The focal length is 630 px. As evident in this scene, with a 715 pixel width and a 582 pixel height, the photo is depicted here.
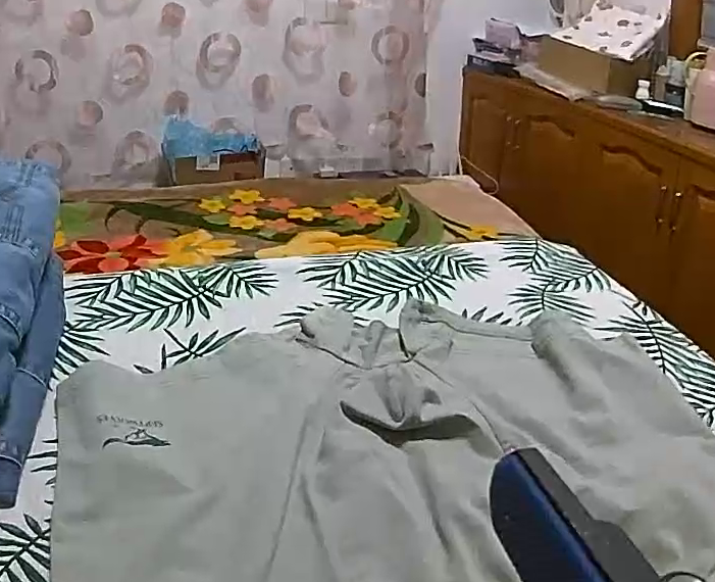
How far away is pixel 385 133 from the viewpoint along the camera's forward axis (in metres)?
2.337

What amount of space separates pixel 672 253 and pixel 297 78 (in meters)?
1.382

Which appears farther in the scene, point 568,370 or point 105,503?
point 568,370

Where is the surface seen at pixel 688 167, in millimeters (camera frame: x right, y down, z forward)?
(862, -300, 1437)

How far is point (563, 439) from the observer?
0.368 m

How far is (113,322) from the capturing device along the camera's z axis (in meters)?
0.453

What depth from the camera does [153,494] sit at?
30.2cm

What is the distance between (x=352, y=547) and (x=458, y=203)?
138.2 centimetres

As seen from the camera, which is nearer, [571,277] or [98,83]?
[571,277]

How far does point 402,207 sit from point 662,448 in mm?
1198

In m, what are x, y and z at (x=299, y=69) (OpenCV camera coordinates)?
(-0.187, -0.781, 2.144)

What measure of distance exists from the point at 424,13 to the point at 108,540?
7.440ft

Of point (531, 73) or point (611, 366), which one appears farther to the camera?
point (531, 73)

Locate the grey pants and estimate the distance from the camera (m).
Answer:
(345, 517), 0.305 m

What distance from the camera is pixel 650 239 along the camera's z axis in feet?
5.241

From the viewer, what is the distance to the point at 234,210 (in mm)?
1420

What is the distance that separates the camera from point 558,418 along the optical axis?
39.0 centimetres

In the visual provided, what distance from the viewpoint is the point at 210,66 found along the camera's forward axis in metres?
2.041
